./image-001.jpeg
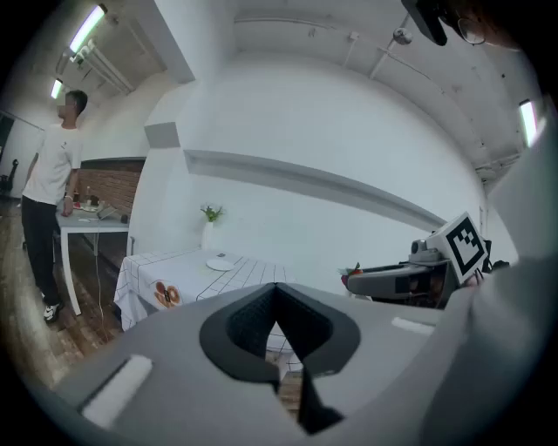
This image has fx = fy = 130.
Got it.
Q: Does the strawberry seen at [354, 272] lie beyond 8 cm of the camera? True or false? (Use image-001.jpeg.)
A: true
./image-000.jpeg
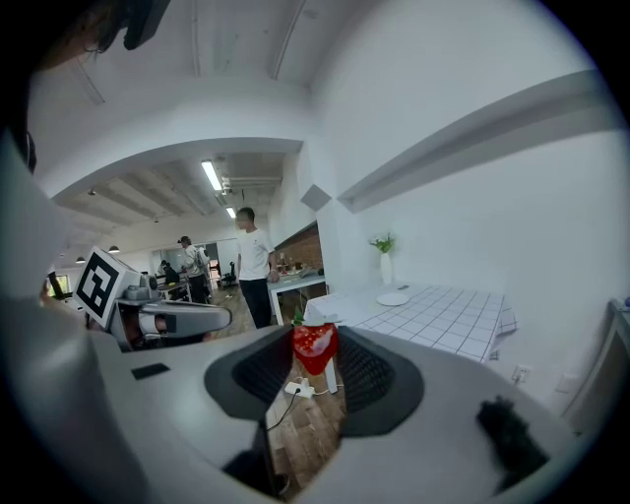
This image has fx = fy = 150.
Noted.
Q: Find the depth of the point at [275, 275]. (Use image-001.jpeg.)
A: about 74.9 cm
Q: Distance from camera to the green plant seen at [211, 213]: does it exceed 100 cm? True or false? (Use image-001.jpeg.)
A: false
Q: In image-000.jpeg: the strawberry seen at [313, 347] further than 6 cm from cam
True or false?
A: true
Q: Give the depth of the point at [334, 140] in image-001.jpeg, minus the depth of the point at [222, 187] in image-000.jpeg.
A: -215.0 cm
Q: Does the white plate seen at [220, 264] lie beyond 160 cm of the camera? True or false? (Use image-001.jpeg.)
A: false
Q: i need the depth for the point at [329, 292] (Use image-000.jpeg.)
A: about 154.8 cm
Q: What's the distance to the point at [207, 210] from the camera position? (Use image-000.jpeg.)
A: about 526.5 cm
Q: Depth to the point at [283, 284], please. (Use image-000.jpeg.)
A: about 155.9 cm
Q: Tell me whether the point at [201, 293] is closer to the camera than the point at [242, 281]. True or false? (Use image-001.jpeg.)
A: true
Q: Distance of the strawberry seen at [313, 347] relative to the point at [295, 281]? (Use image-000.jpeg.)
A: about 155.3 cm
